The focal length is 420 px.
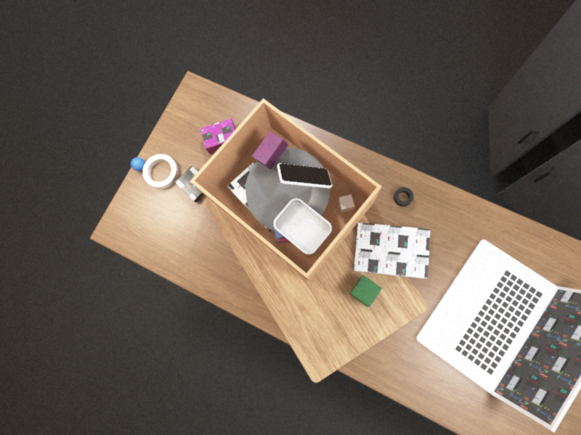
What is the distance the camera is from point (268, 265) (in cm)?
122.5

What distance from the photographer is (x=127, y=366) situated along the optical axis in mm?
2071

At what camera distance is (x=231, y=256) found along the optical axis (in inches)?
48.87

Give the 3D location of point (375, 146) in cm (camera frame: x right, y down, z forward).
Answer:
(44.6, -37.0, 220.3)

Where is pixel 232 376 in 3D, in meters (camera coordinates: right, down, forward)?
(-0.277, 0.765, 2.022)

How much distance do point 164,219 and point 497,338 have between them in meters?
1.000

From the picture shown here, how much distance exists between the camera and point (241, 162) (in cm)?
129.4

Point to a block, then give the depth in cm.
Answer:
(346, 203), 120.3 cm

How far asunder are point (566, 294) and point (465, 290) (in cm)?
24.4

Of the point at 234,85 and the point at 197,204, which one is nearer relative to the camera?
the point at 197,204

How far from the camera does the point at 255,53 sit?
237.2cm

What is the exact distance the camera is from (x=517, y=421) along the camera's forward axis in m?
1.092

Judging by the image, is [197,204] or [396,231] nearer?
[396,231]

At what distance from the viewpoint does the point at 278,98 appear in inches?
90.70

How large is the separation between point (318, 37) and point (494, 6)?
38.35 inches

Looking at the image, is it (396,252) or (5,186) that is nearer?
(396,252)

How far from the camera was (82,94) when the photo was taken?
240.6 centimetres

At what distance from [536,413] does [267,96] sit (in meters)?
1.884

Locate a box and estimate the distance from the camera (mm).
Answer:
[217, 134], 1269 mm
